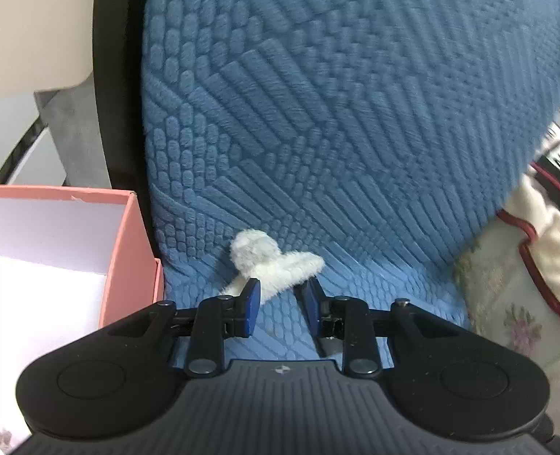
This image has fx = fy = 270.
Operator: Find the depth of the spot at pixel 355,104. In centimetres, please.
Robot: 15
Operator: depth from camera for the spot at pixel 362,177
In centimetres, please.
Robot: 19
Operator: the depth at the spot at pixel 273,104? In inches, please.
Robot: 5
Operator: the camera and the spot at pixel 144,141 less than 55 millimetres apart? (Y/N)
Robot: N
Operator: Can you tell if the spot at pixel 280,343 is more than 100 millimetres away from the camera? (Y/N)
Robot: Y
